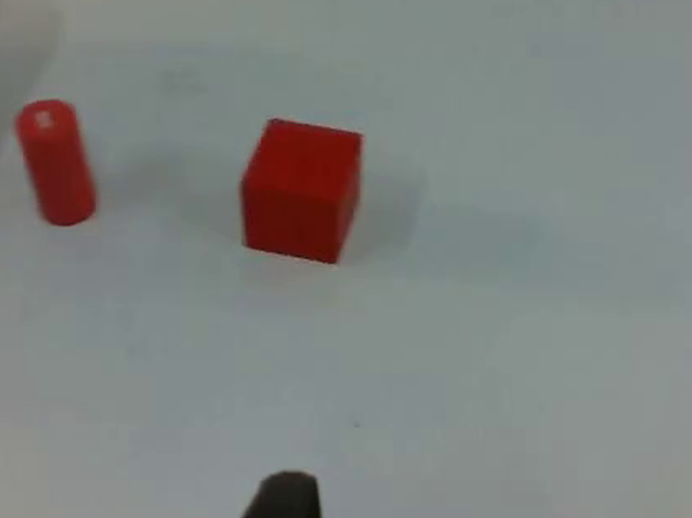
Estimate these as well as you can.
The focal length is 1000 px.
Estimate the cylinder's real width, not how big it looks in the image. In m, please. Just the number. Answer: 0.028
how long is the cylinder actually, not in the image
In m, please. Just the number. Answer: 0.065
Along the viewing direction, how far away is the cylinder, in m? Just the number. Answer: 0.487
